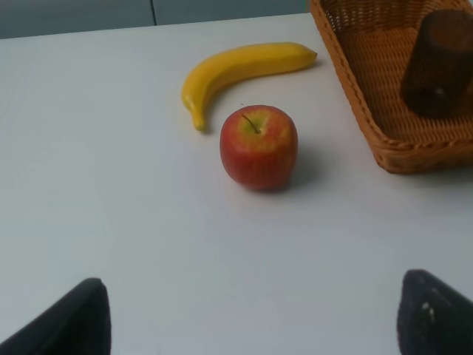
Q: sideways and vertical correction to aim the gripper at the dark brown cup? Roughly is fine.
A: 193 millimetres right, 7 millimetres up
Q: Is the gripper pointing at the red apple tightly enough, meaning within 40 millimetres? True or false?
A: false
Q: Camera distance of the dark brown cup? Roughly is fine.
A: 446 millimetres
